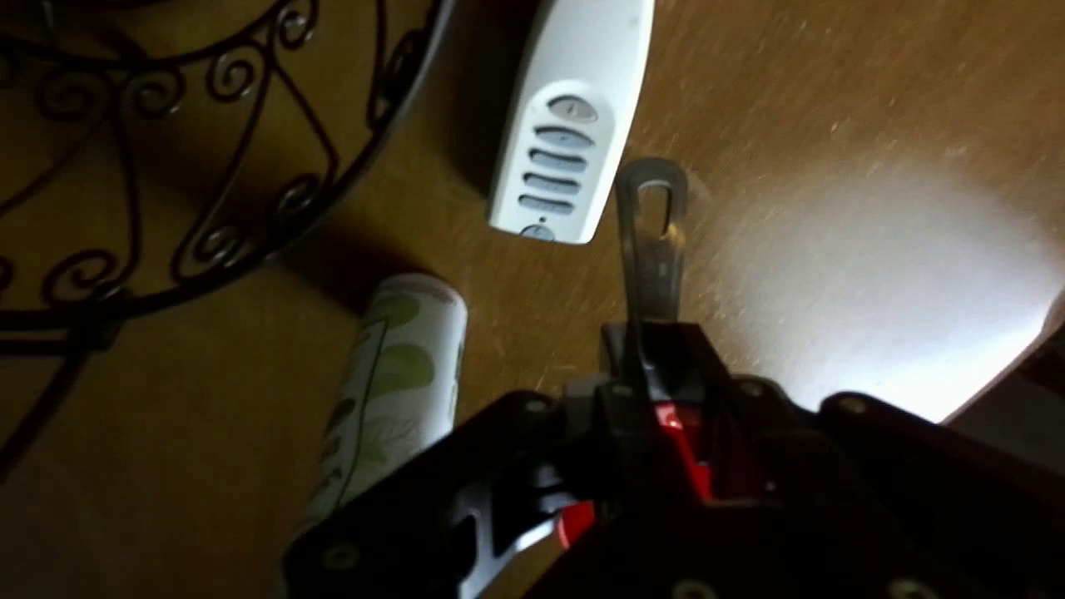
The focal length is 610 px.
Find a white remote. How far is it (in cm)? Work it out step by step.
Location: (589, 38)
Opposite edges: (513, 98), (629, 128)
Size in the image = sqrt((629 - 513)^2 + (128 - 98)^2) = 120 px
Real size ≈ 4.6 cm
Depth = focal length * real size / size in the image = 610 * 4.6 / 120 = 23.4 cm
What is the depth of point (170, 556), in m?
0.493
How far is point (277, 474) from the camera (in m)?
0.423
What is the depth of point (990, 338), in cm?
34.0
